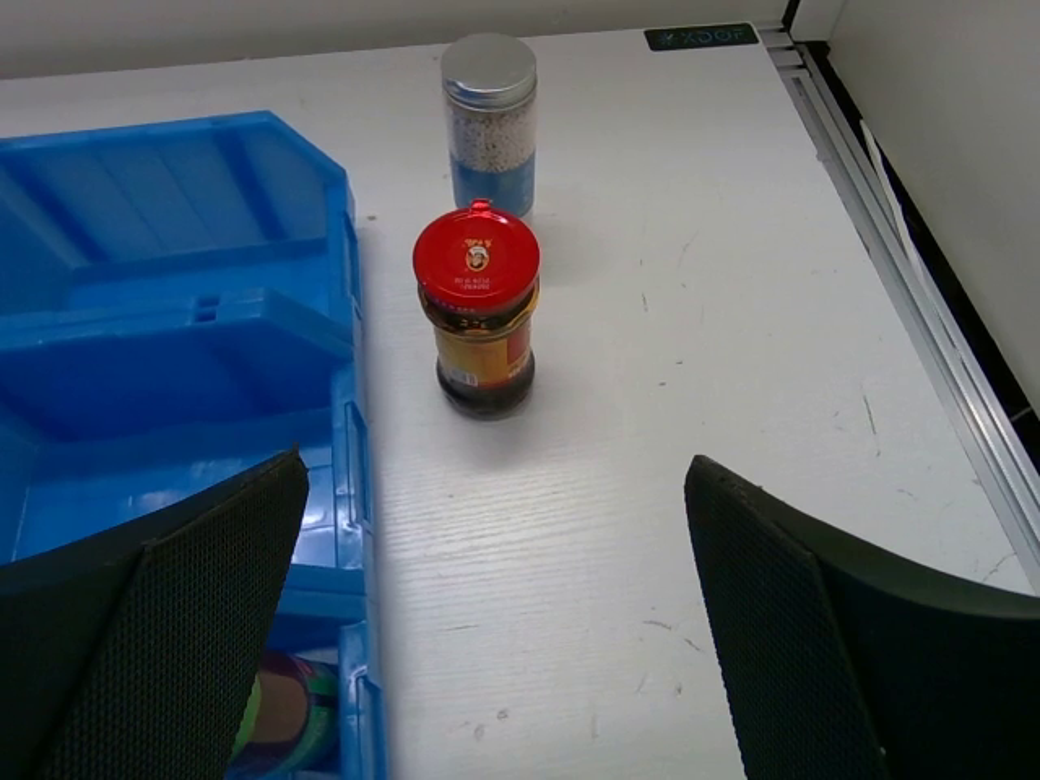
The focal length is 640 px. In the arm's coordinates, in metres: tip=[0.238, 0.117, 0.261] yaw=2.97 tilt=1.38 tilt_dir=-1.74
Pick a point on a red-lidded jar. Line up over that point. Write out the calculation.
Red-lidded jar: at (475, 255)
Going straight down, the gripper lands at: (517, 630)
Gap right in the image ≈ -0.020 m
Gap up in the image ≈ 0.163 m
Image right, in the arm's axes = (cos(yaw), sin(yaw)) = (cos(2.97), sin(2.97)) = (-0.985, 0.171)
Image up, in the arm's axes = (-sin(yaw), cos(yaw)) = (-0.171, -0.985)
Move = gap right × image right + gap up × image up = -0.020 × (-0.985, 0.171) + 0.163 × (-0.171, -0.985) = (-0.008, -0.164) m
New position = tip + move = (0.238, 0.117) + (-0.008, -0.164) = (0.230, -0.047) m
Length of the move = √((-0.008)² + (-0.164)²) = 0.164 m
Already lined up (within 0.02 m)? 0.164 ≥ 0.02, so no
